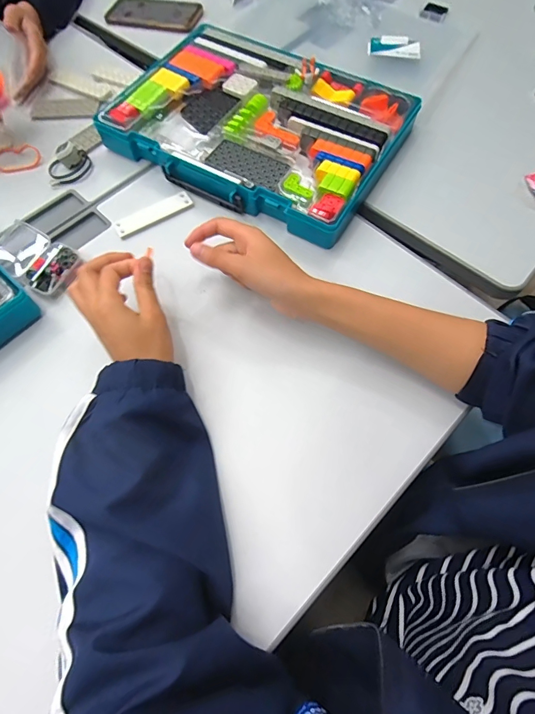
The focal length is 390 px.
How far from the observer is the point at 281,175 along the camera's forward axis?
475 millimetres

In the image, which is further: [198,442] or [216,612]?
[198,442]

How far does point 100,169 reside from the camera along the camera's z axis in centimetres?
53.5

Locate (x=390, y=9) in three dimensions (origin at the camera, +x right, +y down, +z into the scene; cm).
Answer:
(21.1, -59.9, 67.5)

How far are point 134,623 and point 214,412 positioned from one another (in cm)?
17.8

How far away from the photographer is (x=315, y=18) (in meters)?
0.660

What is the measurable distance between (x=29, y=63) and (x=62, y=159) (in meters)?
0.199

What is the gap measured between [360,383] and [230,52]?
0.522 m

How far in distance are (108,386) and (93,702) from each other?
21.6 cm

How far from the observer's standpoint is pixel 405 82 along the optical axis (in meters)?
0.619

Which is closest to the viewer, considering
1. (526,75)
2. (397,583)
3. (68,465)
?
(68,465)

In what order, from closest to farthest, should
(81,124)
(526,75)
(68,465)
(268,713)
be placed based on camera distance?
(268,713), (68,465), (81,124), (526,75)

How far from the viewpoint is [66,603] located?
28.3cm

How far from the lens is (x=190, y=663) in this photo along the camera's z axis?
0.251 metres

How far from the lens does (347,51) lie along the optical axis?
2.034 feet

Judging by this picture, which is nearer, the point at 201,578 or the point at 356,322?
the point at 201,578

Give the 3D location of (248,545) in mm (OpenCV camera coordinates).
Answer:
(-16, 160, 333)

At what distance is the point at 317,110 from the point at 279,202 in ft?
0.537

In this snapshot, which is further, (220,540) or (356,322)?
(356,322)

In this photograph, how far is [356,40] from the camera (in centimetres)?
61.9

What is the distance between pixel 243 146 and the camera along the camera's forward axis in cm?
50.0

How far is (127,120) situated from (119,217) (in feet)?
0.472

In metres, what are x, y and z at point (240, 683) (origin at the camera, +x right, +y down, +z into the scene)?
(-0.018, 0.220, 0.265)
